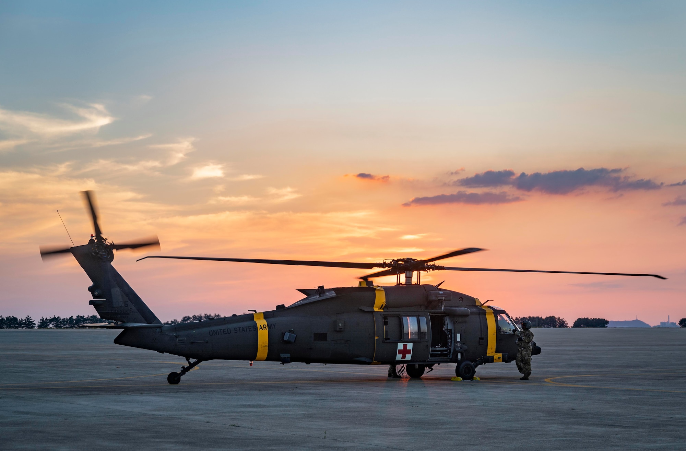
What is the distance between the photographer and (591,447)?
13133mm

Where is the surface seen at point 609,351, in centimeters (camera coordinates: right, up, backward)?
(2048, -969, -5488)

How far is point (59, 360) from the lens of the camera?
40.7 meters

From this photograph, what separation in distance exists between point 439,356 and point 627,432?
14479mm

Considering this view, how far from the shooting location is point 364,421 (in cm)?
1636

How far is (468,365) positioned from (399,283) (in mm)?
4353

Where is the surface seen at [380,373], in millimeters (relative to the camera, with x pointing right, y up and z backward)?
(1795, -7002, -33844)

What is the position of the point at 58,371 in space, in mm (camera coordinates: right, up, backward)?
(-12580, -6476, -31594)

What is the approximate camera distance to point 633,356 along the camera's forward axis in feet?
157

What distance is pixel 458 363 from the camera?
29156 mm

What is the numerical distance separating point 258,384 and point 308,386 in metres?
2.04

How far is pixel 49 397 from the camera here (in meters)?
20.9

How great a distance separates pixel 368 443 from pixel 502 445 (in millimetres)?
2474

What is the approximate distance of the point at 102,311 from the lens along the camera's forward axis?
2495 centimetres

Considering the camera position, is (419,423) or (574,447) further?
(419,423)

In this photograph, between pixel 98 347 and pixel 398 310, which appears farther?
pixel 98 347

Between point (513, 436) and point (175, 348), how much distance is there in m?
14.2

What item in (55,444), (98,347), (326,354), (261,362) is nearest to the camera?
(55,444)

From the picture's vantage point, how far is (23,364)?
37.0 metres

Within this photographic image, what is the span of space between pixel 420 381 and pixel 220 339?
8.14m

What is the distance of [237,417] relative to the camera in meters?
16.7

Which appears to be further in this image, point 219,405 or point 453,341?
point 453,341

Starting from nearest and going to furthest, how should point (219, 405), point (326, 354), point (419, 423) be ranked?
point (419, 423)
point (219, 405)
point (326, 354)
